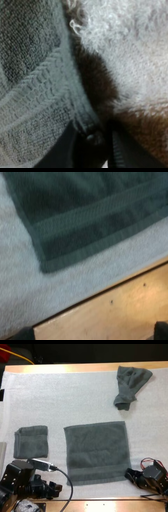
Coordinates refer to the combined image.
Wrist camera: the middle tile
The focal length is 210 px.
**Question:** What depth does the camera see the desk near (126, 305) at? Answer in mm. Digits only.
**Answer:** 363

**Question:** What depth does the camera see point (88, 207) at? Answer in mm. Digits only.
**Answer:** 347

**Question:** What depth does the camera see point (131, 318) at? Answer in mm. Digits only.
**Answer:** 367

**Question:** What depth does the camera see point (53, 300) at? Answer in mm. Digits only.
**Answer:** 322

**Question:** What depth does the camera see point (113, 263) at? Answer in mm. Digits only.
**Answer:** 363

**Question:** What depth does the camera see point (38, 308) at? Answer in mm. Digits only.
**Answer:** 314

